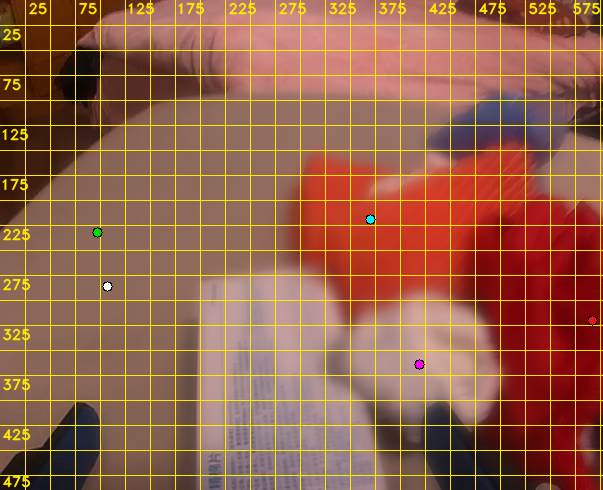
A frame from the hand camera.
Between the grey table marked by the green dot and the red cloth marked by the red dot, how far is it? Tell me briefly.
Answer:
~28.2 cm
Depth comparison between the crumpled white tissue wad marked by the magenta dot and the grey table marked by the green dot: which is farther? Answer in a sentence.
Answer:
The grey table is farther.
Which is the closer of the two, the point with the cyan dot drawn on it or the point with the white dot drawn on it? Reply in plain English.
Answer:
Should be the point with the cyan dot drawn on it.
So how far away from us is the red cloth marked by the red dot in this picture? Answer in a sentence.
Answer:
The red cloth marked by the red dot sits about 11.5 cm away.
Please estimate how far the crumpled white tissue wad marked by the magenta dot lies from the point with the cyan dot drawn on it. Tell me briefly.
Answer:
Straight line: 5.7 cm.
